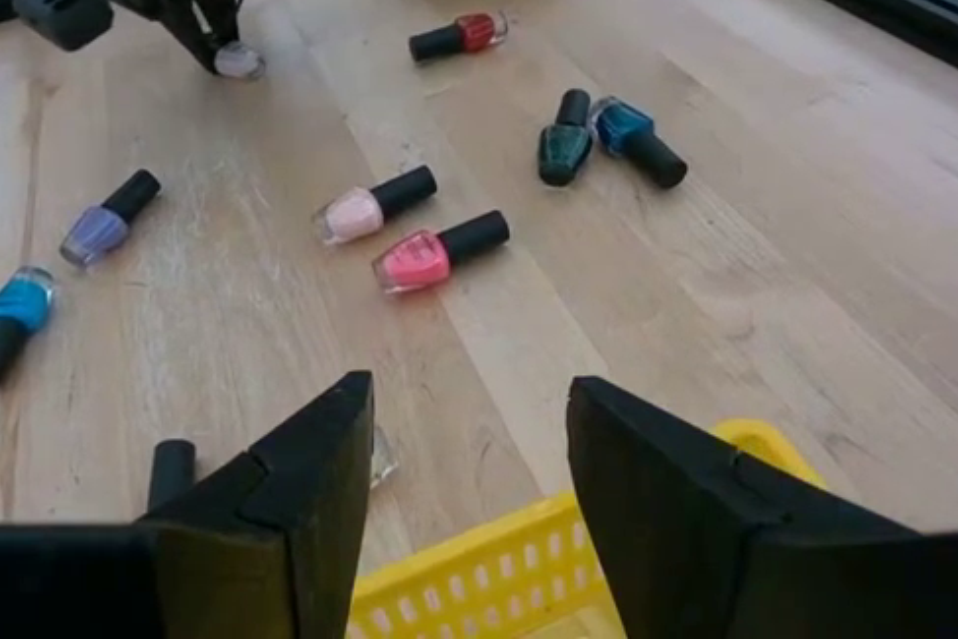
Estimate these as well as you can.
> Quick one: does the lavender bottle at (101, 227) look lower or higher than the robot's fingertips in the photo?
higher
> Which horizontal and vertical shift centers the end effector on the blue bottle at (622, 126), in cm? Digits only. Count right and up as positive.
[+9.6, +2.0]
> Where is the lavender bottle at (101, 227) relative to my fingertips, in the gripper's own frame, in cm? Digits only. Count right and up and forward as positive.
[-16.5, -2.8, +21.4]
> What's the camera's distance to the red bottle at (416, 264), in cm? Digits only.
27.5
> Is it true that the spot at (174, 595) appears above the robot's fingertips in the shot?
no
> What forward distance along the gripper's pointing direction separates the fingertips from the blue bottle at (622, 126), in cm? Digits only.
22.6
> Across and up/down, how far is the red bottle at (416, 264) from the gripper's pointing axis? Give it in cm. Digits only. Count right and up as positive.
[-0.6, -3.2]
